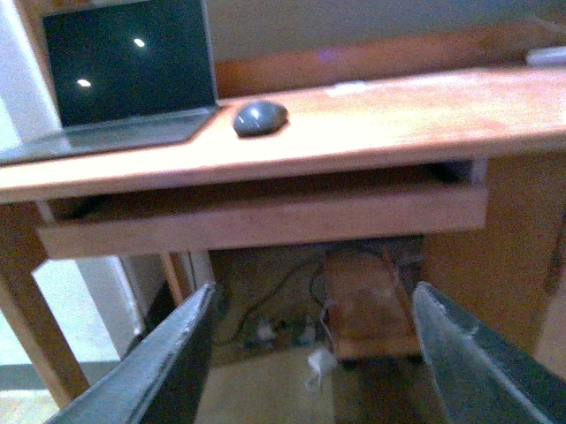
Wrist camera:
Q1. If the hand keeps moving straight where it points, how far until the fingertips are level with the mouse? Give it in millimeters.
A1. 377

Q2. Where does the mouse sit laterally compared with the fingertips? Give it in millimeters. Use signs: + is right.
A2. -36

